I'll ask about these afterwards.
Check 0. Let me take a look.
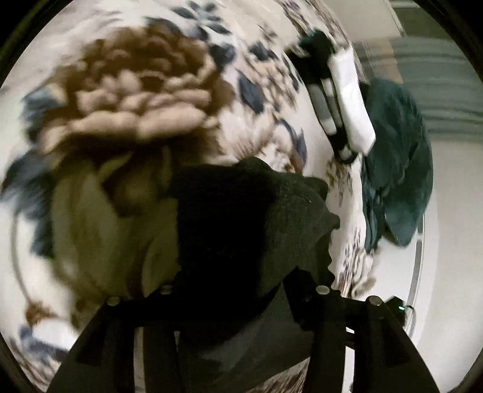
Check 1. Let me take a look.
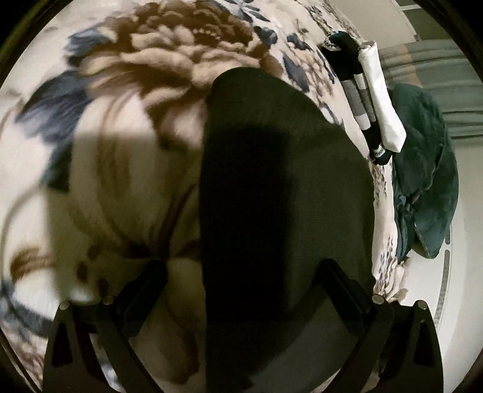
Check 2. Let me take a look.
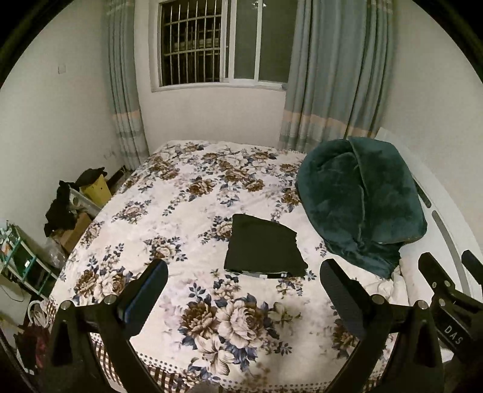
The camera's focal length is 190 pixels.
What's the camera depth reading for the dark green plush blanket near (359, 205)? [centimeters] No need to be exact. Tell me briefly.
Roughly 73 cm.
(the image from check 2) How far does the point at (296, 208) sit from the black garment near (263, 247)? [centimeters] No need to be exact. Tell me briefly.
Straight line: 32 cm.
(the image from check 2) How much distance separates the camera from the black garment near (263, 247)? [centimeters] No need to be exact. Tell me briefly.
About 72 cm.
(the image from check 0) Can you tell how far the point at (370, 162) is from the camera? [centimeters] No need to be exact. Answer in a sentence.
It's 58 cm away.
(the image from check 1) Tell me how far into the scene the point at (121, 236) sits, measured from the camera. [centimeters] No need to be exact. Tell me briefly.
Around 8 cm.
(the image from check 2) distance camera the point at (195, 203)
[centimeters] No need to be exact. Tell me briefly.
88 cm, roughly.
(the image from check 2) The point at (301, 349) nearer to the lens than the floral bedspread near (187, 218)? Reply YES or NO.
YES
